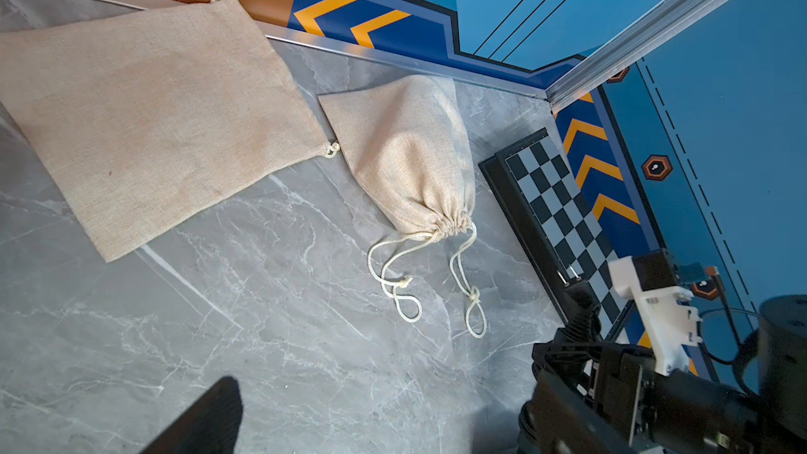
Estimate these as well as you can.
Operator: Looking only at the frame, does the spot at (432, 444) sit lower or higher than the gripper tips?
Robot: lower
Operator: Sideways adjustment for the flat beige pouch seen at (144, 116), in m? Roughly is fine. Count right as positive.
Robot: -0.24
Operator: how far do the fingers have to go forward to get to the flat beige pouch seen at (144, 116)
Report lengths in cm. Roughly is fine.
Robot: 26
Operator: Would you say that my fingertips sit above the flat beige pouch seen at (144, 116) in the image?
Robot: no
